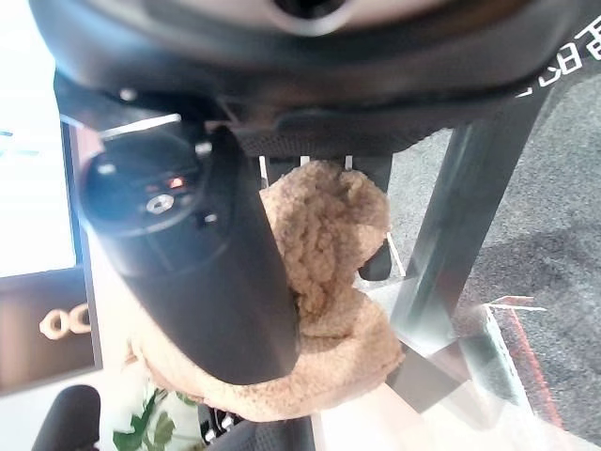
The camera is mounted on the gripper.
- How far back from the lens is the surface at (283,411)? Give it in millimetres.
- I'd say 120 millimetres.
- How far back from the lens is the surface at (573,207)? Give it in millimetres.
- I'd say 245 millimetres.
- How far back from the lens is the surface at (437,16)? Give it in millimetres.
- I'd say 40 millimetres.
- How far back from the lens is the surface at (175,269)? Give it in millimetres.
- I'd say 57 millimetres.
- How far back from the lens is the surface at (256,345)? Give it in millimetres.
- I'd say 81 millimetres.
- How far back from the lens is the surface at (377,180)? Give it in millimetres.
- I'd say 107 millimetres.
